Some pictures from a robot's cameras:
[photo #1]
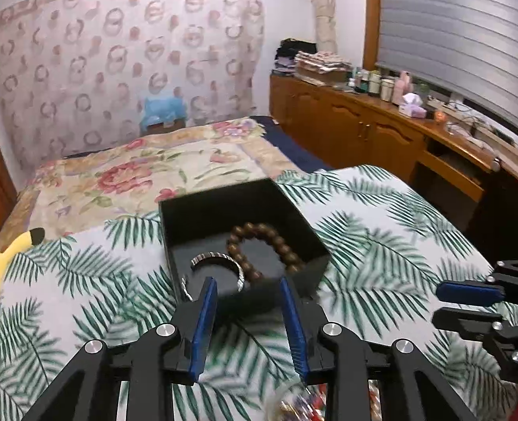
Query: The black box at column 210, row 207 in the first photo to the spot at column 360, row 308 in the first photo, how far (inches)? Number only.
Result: 8
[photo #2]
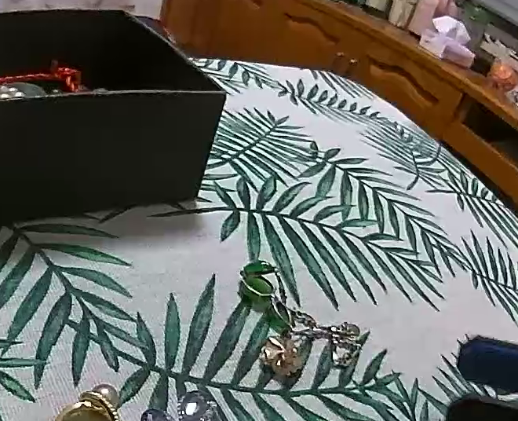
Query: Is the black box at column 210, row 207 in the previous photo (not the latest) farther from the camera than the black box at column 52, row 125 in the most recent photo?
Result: yes
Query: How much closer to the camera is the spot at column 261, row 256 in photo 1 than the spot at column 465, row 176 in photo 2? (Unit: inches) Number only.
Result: 5
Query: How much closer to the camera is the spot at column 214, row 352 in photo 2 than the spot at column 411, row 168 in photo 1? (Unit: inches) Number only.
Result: 37
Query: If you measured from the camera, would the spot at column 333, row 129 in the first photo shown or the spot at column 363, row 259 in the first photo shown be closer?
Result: spot at column 363, row 259 in the first photo shown
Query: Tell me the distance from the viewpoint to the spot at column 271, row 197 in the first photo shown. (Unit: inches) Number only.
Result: 11
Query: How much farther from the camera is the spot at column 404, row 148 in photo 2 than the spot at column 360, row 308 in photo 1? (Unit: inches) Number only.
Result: 7
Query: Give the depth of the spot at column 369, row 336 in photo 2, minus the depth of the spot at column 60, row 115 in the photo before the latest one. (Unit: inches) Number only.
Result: -45
